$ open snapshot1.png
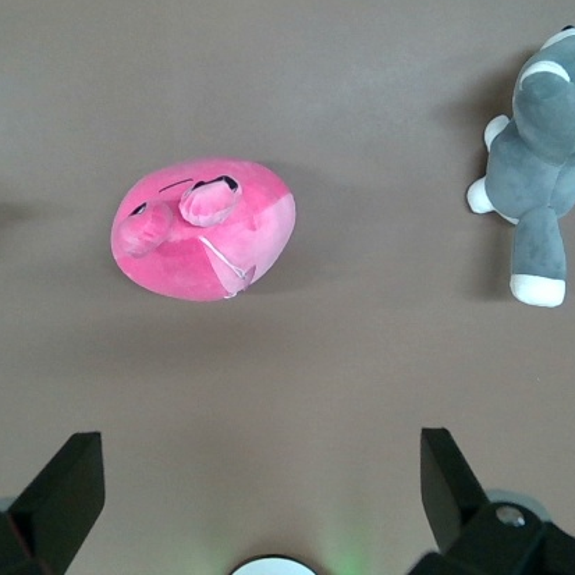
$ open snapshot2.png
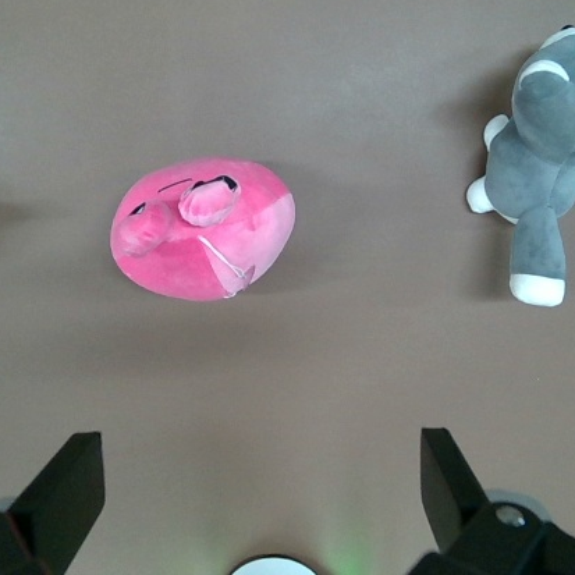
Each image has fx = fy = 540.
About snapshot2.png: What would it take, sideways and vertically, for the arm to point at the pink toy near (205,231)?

Left by 6.9 cm; up by 3.3 cm

